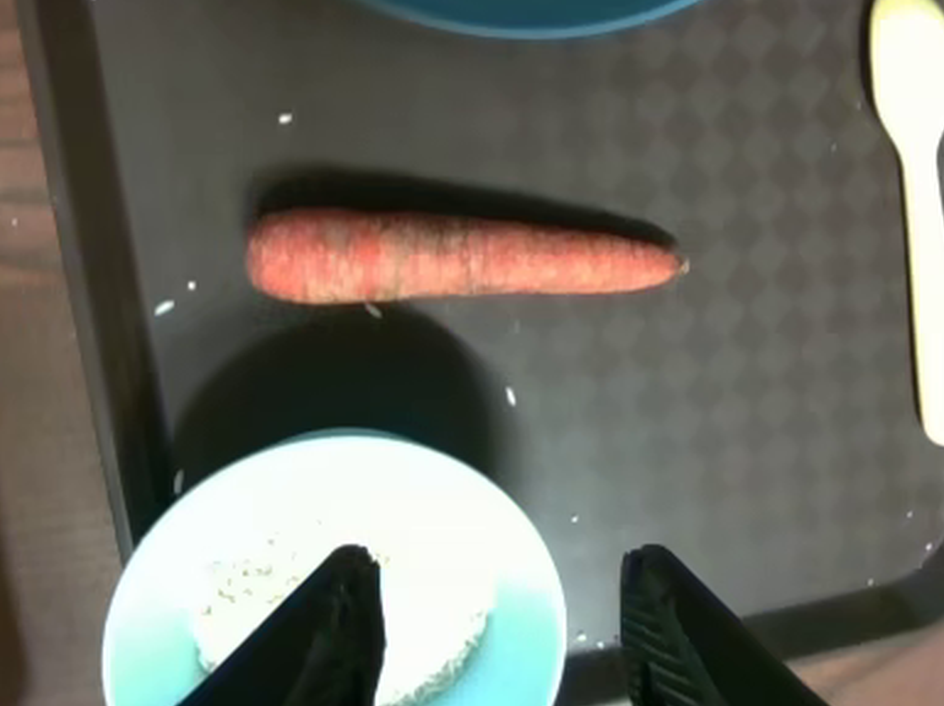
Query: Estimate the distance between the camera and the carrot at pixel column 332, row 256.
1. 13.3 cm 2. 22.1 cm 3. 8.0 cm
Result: 2
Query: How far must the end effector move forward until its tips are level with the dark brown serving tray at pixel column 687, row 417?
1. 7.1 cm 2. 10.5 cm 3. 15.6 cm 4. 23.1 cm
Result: 3
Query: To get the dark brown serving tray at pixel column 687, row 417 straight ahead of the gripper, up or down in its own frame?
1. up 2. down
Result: 2
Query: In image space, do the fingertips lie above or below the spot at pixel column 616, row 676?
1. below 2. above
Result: 2
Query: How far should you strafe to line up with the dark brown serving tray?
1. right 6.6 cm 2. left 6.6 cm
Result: 1
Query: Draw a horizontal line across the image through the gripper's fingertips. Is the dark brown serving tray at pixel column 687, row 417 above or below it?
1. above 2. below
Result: 1
